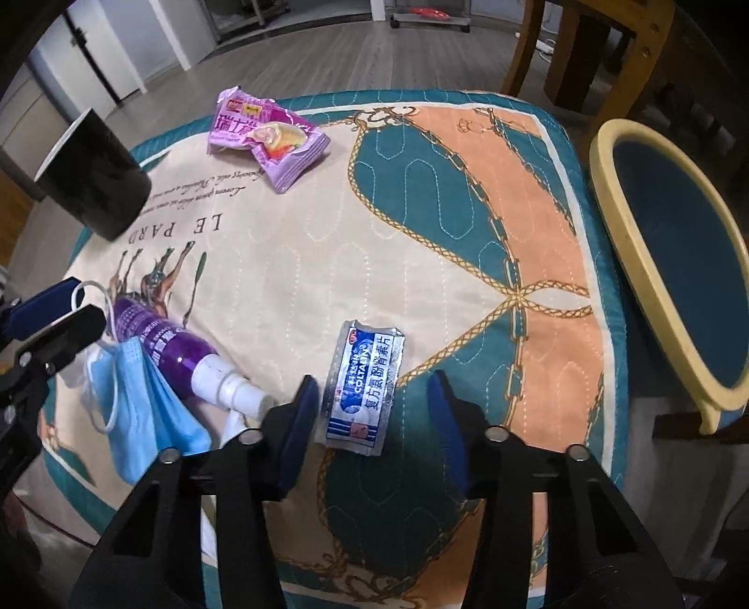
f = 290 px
Operator: Does a tool sliding straight from the purple bottle at 188,362 to the blue-and-white medicine packet at 360,388 move toward the image's left edge?
Robot: No
Operator: If the arm carries something sideways from the purple bottle at 188,362 to the blue-and-white medicine packet at 360,388, which direction does it move across the picture, right or left?
Robot: Right
